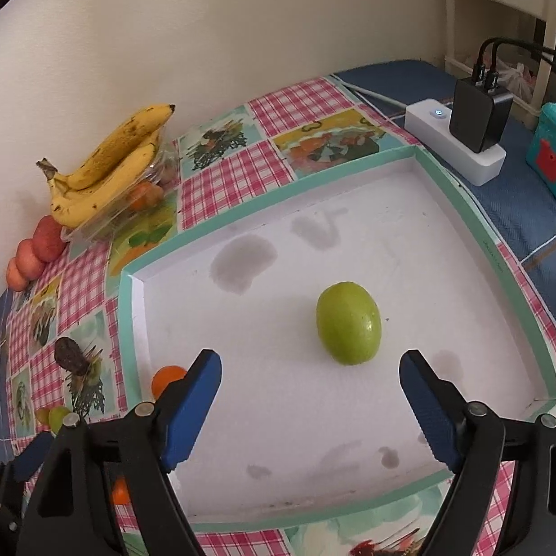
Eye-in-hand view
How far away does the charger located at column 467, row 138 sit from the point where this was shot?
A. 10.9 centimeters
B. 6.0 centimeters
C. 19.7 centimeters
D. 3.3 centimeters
C
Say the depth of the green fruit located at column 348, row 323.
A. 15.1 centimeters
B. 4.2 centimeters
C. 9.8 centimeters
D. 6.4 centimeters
A
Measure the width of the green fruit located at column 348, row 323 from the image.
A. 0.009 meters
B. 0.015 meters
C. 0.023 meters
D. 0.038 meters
D
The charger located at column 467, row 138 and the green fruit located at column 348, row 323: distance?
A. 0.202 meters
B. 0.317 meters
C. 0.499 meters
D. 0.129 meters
A
